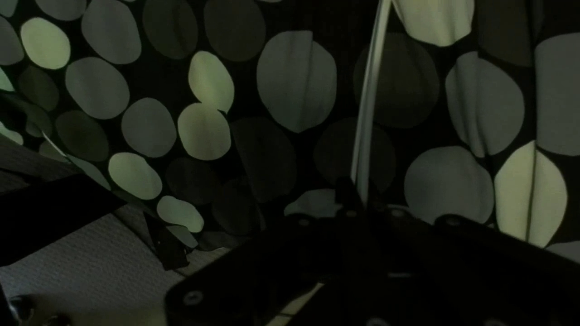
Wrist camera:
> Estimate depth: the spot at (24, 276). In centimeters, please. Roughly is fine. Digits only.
117
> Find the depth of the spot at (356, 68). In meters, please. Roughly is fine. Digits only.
0.29
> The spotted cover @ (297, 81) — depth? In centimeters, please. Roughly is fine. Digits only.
29
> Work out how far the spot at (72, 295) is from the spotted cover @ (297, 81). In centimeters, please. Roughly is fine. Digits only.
130
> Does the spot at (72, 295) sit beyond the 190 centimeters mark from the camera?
No
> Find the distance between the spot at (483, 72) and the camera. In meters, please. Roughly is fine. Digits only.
0.28
